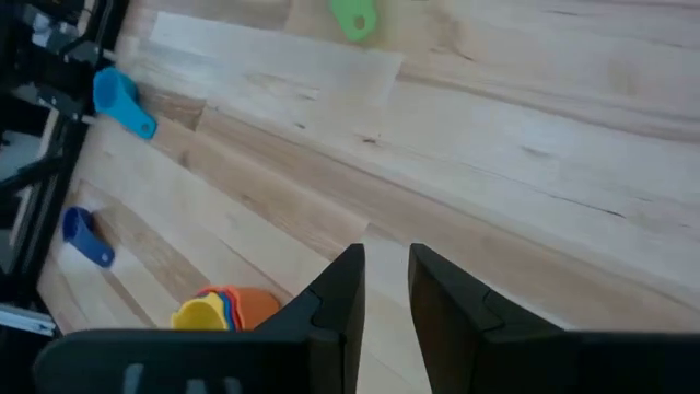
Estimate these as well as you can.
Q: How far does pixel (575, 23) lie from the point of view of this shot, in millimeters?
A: 218 mm.
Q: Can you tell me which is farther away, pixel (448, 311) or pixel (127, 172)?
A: Pixel (127, 172).
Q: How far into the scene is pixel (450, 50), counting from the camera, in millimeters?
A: 261 mm.
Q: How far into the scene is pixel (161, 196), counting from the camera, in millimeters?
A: 441 mm.
